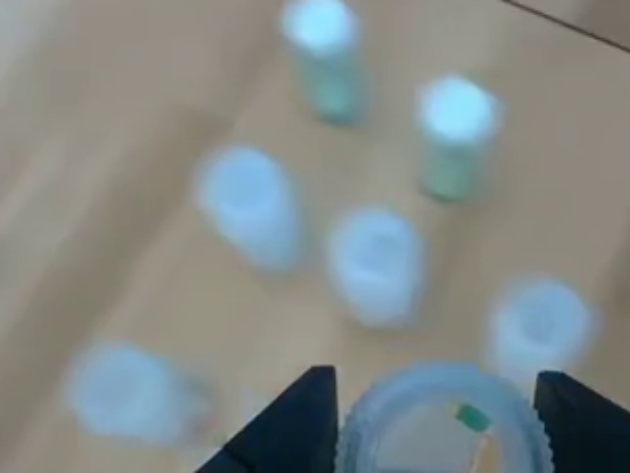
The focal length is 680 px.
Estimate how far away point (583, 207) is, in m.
0.316
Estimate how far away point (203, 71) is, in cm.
39.5
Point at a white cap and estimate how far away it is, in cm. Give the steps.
Location: (374, 249)
Edge pixels: (328, 266), (422, 266)
Size in the image = 422 - 328 = 94 px
True size ~ 3.5 cm
Distance from the camera = focal length * true size / size in the image = 680 * 3.5 / 94 = 25.3 cm
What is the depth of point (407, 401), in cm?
9.4
